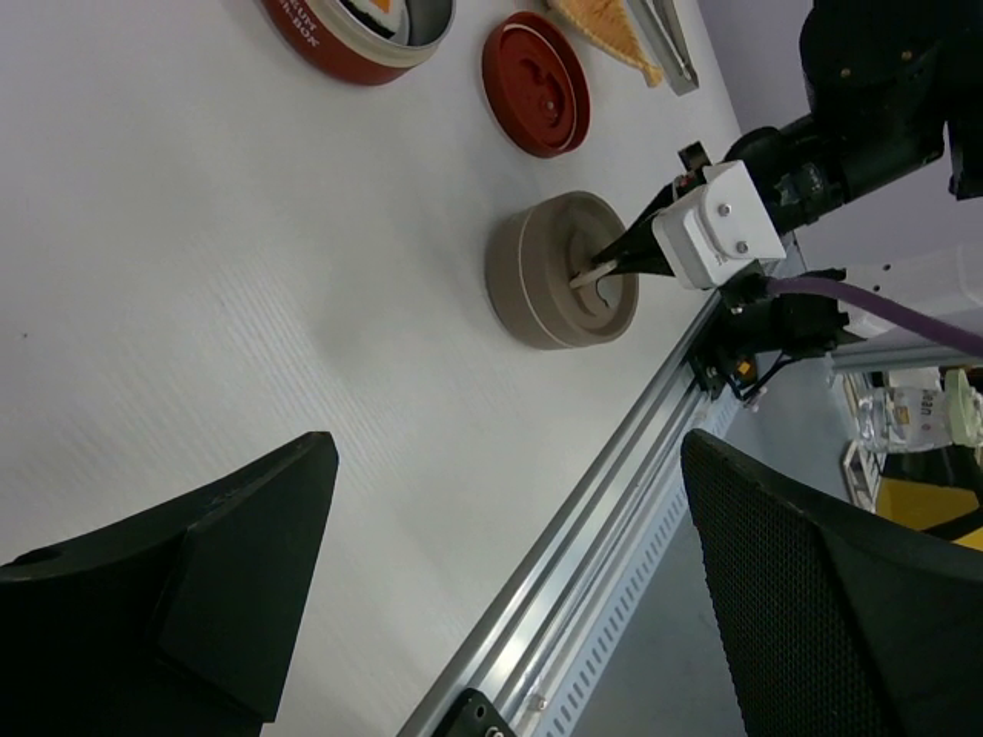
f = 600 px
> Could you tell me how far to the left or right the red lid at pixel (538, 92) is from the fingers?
3 cm to the right or so.
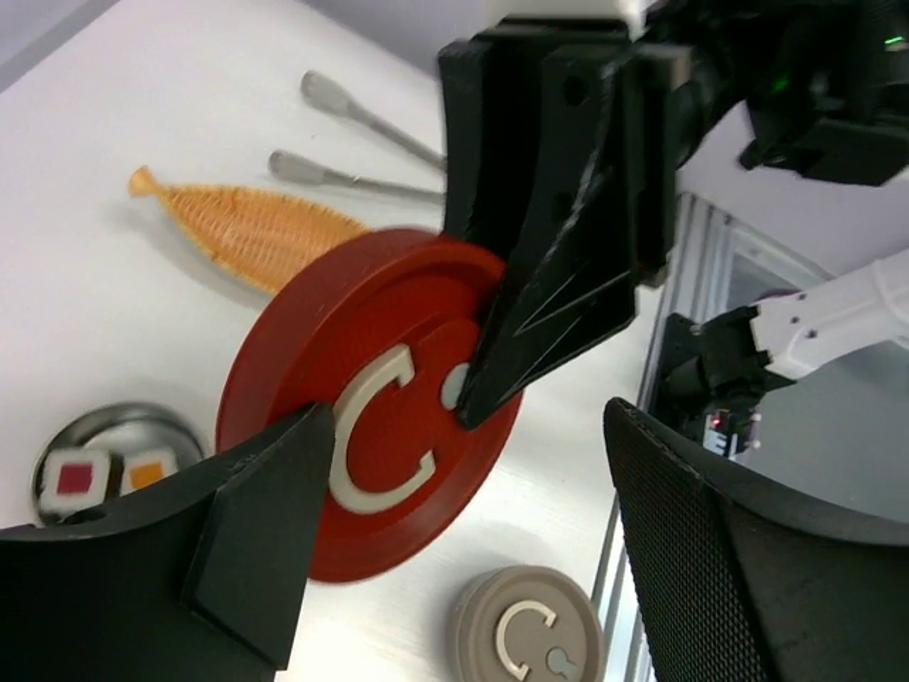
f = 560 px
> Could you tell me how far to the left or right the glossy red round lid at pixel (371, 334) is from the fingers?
3 cm to the left or so.
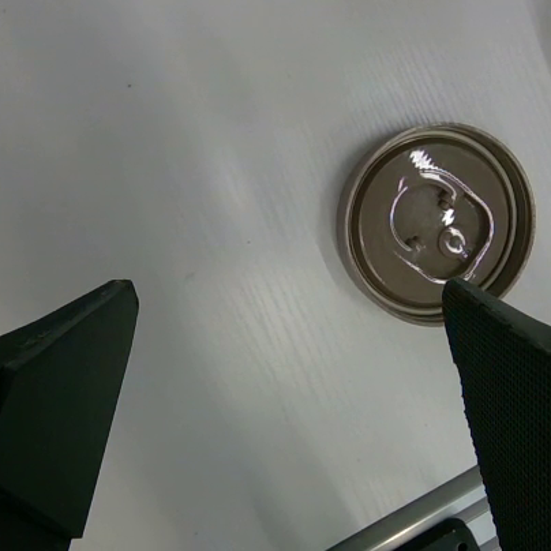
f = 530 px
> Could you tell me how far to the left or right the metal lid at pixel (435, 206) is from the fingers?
9 cm to the right or so.
